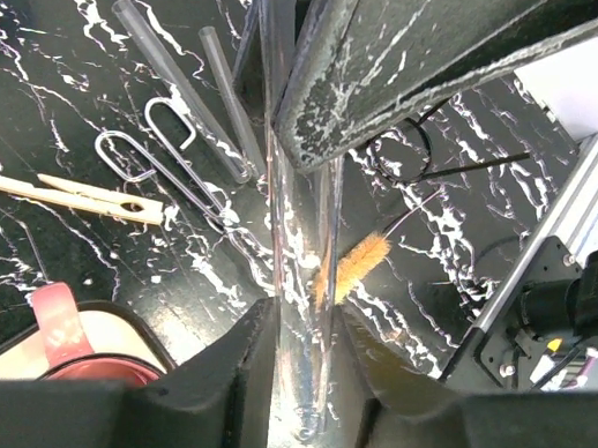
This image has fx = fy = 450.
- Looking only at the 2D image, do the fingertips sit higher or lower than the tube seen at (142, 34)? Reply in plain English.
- The fingertips are lower in the 2D image.
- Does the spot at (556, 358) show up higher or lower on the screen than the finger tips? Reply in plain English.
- The spot at (556, 358) is lower in the photo.
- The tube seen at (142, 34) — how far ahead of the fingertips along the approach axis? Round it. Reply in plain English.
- Along where the gripper points, the separation between its tips and the tube seen at (142, 34) is 0.31 m.
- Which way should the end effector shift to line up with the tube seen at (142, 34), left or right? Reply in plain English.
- Measured against the claw, the tube seen at (142, 34) lies left.
